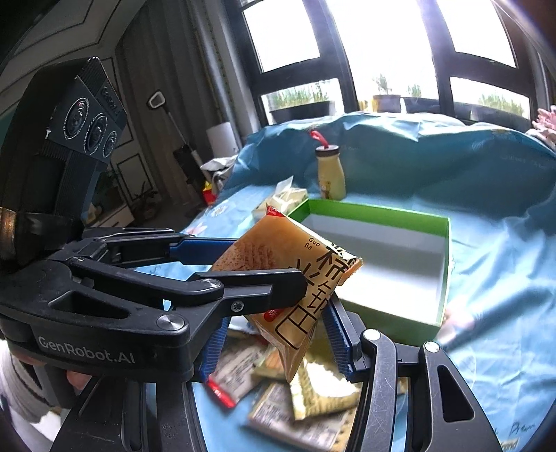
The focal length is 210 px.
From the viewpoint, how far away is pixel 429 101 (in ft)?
2.570

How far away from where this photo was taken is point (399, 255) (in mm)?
319

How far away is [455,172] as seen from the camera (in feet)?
1.239

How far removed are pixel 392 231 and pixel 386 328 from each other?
8.04 inches

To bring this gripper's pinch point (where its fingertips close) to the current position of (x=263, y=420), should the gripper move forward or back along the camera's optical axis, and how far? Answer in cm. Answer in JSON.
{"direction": "forward", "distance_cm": 2.3}

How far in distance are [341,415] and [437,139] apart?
0.599 metres

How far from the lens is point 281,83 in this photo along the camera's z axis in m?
1.160

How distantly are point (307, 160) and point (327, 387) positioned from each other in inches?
25.29

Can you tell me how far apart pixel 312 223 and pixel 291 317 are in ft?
1.164

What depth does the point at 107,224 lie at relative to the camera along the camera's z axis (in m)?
1.659

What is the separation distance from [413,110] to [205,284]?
4.568 feet

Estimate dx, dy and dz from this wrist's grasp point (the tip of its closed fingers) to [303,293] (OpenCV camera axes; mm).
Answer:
(12, -10, -28)

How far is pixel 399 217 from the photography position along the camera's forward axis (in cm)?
31.0

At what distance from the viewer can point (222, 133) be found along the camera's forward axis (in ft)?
3.884

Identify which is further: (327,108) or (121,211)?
(121,211)

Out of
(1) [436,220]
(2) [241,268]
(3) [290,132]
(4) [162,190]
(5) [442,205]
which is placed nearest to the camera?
(2) [241,268]

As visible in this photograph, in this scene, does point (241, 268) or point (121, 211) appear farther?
point (121, 211)

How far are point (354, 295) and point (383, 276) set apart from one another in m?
0.058

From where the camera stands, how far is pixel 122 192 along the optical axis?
1893 millimetres

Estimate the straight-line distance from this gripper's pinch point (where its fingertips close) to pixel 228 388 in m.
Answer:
0.158

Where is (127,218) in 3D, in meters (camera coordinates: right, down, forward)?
(-1.564, -0.208, 1.857)

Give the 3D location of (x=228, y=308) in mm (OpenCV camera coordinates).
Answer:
(-17, 25, 72)

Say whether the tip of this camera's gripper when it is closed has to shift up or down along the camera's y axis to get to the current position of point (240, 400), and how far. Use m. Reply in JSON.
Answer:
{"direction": "down", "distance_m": 0.146}

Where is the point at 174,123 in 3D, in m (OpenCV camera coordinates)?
(-0.717, -0.806, 1.236)

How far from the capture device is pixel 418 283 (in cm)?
26.0

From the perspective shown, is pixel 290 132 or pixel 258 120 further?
pixel 258 120

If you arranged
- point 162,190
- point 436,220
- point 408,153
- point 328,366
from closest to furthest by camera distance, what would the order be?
point 328,366
point 436,220
point 408,153
point 162,190
